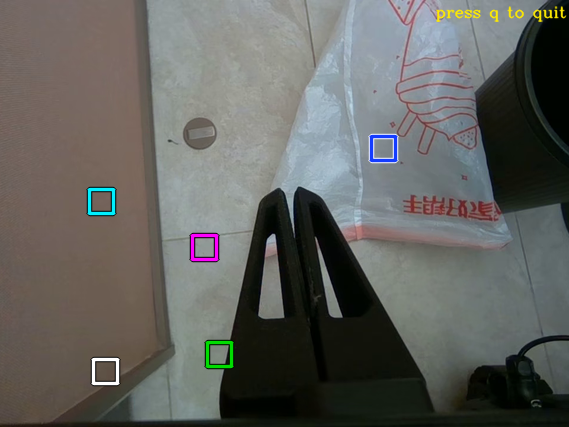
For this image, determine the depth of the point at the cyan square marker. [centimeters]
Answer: around 42.9cm
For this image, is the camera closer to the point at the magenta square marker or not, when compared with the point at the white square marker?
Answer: no
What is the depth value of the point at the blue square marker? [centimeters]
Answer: around 58.7cm
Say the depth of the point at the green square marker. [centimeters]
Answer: around 61.5cm
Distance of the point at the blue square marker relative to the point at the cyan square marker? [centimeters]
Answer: around 39.6cm
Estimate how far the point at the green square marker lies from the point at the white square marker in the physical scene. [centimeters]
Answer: around 23.5cm
